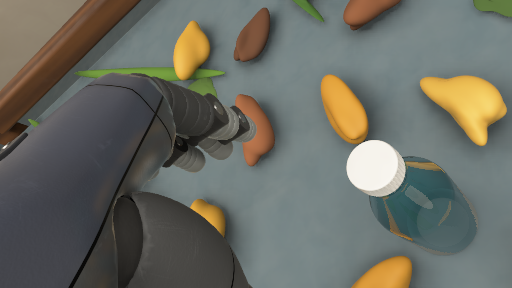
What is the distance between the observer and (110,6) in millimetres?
826

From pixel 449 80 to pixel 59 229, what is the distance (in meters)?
0.422

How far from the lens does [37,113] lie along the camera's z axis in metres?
2.687

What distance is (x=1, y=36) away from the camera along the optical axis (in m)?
2.355

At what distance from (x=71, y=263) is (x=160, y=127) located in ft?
0.179

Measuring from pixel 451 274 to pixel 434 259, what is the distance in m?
0.019

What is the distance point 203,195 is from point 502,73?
1.287 ft

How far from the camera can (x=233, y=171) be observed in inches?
23.13

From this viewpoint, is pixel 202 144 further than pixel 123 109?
Yes

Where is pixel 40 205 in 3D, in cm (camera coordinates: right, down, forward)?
(-4.0, 1.1, 7.9)

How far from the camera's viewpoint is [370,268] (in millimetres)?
438

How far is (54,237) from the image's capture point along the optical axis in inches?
3.03

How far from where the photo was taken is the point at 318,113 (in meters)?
0.539

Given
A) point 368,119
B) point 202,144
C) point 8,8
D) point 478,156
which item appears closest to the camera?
point 202,144

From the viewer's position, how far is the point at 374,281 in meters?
0.401

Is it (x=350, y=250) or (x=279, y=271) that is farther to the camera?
(x=279, y=271)

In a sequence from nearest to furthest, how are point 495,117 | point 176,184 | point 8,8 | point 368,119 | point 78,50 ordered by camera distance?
point 495,117, point 368,119, point 176,184, point 78,50, point 8,8

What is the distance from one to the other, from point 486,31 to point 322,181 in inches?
9.32

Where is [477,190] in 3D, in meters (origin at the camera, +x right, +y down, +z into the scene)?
(0.209, 0.044, 0.406)

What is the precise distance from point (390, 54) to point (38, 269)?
494mm

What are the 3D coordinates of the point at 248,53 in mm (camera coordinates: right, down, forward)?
(-11, -129, 613)

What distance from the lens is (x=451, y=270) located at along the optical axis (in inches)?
15.58
